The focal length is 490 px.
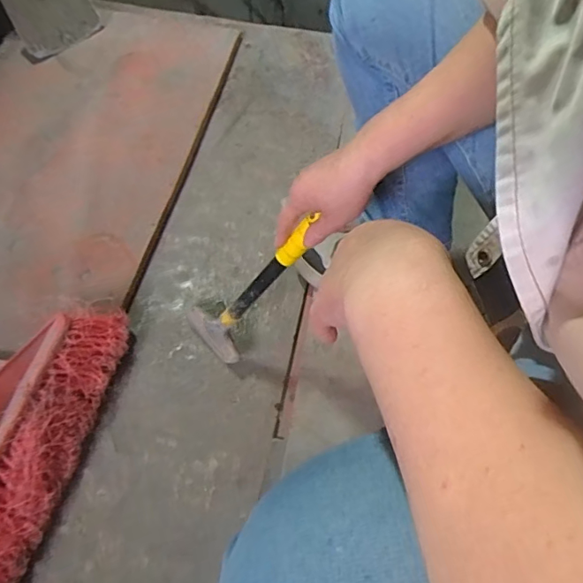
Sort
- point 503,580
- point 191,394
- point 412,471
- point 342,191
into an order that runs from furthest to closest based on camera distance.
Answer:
point 191,394, point 342,191, point 412,471, point 503,580

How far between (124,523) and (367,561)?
481 mm

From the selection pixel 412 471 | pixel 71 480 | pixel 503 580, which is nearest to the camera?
pixel 503 580

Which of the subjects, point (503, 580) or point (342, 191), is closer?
point (503, 580)

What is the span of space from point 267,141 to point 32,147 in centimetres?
40.5

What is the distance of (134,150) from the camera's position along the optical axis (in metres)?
0.843

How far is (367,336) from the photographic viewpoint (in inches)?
8.34

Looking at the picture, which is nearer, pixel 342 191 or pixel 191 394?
pixel 342 191

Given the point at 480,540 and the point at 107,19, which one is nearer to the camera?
the point at 480,540

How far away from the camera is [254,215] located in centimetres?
80.9

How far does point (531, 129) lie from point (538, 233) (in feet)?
0.104

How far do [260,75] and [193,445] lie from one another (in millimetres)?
716

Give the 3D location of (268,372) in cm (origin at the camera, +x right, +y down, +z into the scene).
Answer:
(-3.1, 11.1, 67.7)

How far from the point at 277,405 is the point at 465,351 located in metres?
0.487

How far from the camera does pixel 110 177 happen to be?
0.813 m

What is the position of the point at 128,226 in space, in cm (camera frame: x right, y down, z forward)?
(-25.5, -10.2, 77.0)

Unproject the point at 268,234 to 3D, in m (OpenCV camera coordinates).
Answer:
(-0.038, -0.091, 0.790)

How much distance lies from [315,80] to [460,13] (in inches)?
23.63

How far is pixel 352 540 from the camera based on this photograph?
0.198 m

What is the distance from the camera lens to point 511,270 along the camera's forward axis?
15.9 centimetres

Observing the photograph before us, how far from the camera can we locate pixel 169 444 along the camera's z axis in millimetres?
624

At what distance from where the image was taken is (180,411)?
2.124ft

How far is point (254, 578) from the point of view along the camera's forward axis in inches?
7.95
